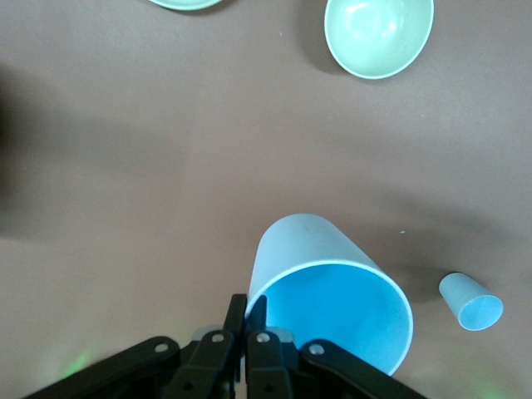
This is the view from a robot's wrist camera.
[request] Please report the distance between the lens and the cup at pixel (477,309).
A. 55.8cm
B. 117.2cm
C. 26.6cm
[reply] A
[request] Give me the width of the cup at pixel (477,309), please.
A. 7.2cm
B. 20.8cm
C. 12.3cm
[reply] A
